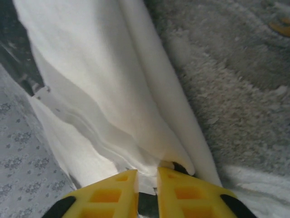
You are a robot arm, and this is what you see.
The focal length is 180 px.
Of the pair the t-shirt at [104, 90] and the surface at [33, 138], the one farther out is the surface at [33, 138].
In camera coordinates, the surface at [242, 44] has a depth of 2.2 inches.
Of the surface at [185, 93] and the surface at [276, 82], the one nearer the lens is the surface at [276, 82].
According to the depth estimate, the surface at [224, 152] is 3.4 inches from the camera.
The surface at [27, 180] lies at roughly 23.9 inches from the camera.
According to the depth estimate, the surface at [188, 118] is 3.0 inches from the camera.
